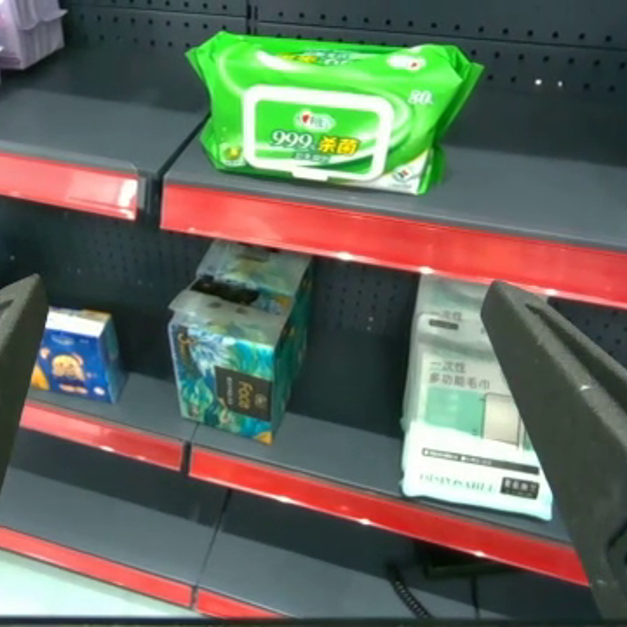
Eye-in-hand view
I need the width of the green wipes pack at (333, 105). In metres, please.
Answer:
roughly 0.107 m
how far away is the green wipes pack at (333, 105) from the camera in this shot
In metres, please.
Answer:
Somewhere near 0.428 m.
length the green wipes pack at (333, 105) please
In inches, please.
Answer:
around 7.2 in
